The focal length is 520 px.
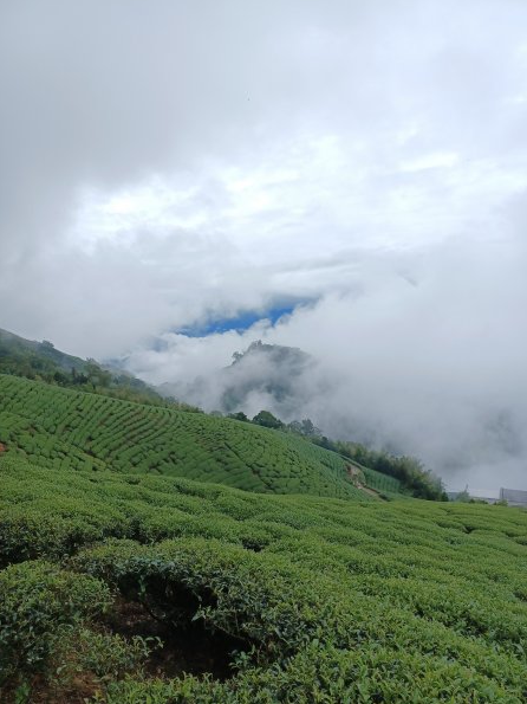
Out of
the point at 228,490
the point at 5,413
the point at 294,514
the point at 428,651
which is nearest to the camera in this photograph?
the point at 428,651

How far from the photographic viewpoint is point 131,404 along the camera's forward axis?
5119 centimetres

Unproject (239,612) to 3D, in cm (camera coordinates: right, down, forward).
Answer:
(-26, 285, 573)

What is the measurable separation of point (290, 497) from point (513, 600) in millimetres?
12660

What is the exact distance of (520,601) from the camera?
371 inches

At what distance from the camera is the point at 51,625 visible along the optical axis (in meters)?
4.88

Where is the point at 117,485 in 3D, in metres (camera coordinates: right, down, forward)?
(-4.08, 3.75, 14.66)

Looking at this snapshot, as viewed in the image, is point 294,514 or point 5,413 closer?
point 294,514

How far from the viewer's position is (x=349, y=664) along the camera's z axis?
448 cm

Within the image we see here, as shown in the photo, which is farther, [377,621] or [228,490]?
[228,490]

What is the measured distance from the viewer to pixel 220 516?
1288 centimetres

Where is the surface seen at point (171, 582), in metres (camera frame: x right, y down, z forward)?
(-1.13, 2.85, 6.47)

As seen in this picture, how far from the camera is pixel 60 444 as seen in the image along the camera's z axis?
3672 centimetres

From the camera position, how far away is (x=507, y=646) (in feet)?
20.8

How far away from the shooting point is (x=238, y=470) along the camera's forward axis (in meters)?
42.7

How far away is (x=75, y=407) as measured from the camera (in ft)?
146

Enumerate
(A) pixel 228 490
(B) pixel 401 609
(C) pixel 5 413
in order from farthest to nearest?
(C) pixel 5 413 > (A) pixel 228 490 > (B) pixel 401 609

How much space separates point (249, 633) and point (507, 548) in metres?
13.3

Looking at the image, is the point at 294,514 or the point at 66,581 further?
the point at 294,514

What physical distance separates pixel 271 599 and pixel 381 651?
1.42 m

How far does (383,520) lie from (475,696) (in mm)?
13706

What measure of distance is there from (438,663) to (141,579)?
139 inches

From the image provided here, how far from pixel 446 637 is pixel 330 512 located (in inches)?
433
